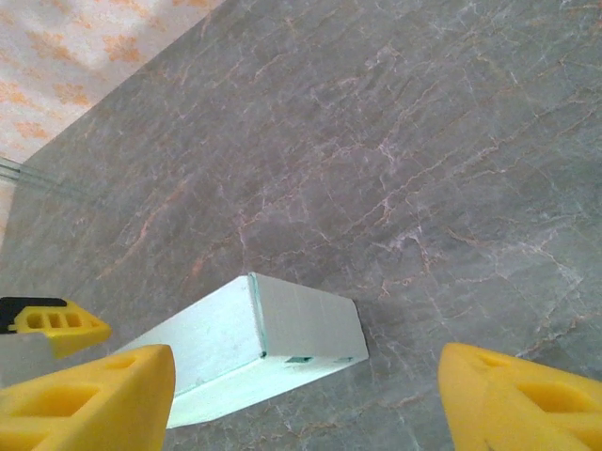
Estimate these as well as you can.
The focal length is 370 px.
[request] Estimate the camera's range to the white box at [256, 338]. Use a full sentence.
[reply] The camera sees the white box at [256, 338] at a depth of 16.3 centimeters.
